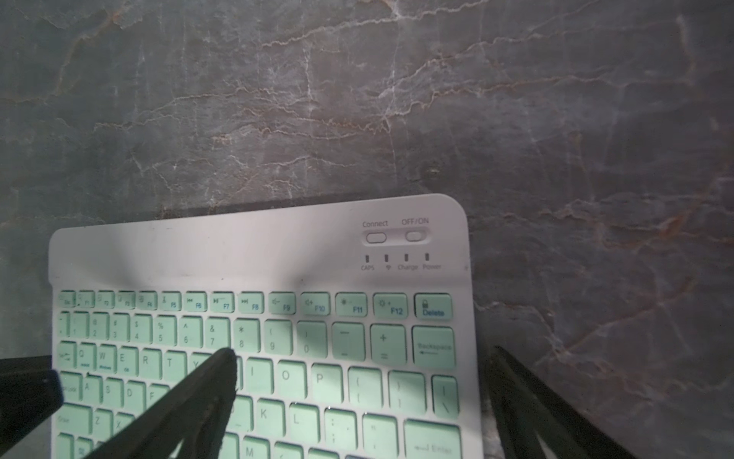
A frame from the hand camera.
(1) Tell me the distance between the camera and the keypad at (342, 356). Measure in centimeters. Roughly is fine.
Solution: 11
